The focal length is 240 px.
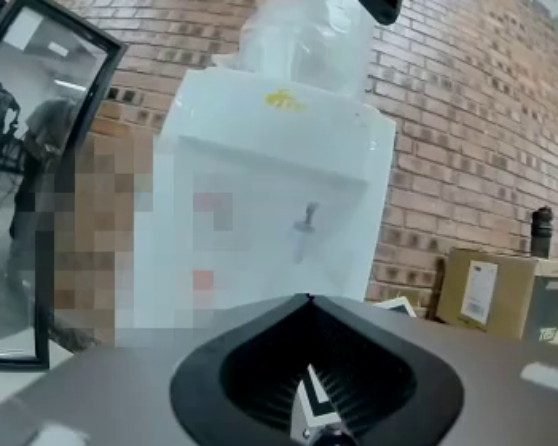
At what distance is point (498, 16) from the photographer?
62.8 cm

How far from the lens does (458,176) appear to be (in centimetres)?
66.6

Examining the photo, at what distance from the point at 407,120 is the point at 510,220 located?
22.15 inches

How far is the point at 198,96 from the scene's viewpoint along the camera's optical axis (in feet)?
0.881

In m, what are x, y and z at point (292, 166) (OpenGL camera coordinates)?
(0.015, 0.064, -0.268)

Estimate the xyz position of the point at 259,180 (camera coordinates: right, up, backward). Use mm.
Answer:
(-23, 47, -269)

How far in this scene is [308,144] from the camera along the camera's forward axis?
267mm

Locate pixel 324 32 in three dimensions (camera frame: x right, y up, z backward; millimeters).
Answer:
(68, 307, -311)

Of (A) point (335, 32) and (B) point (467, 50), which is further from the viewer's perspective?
(B) point (467, 50)

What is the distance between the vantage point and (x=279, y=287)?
0.277 m

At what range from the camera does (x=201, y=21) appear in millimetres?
658

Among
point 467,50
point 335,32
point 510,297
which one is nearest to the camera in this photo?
point 335,32

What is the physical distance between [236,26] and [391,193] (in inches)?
30.14

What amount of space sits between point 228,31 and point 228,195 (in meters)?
0.736

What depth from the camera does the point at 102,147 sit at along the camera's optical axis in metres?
0.679

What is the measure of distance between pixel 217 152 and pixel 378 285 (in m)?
0.617

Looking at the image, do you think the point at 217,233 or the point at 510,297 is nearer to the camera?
the point at 217,233

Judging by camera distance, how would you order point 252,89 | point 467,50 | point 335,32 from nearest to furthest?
1. point 252,89
2. point 335,32
3. point 467,50

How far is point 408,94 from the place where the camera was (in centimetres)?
65.9

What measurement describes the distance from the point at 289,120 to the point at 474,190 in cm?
77.0

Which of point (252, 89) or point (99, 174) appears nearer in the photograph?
point (252, 89)

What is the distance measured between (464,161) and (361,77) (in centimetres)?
56.2

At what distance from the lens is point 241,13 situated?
0.655 metres
